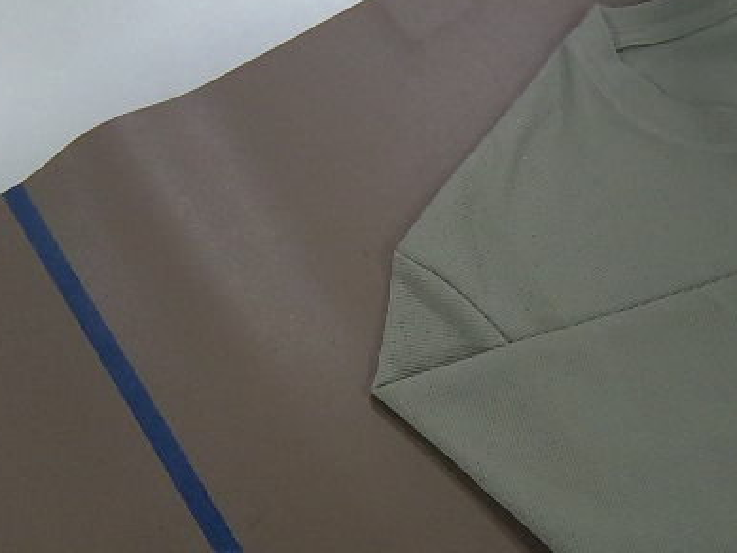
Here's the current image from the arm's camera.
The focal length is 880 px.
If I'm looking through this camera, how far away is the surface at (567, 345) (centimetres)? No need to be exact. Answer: The camera is separated from the surface at (567, 345) by 40cm.
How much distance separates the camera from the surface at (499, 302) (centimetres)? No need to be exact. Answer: The surface at (499, 302) sits 41cm from the camera.
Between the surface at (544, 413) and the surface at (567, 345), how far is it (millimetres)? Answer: As the crow flies, the surface at (567, 345) to the surface at (544, 413) is 34mm.
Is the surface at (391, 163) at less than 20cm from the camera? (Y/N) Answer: N
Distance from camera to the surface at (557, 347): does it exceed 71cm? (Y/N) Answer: N
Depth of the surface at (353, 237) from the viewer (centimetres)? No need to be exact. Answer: The z-distance from the camera to the surface at (353, 237) is 42cm.
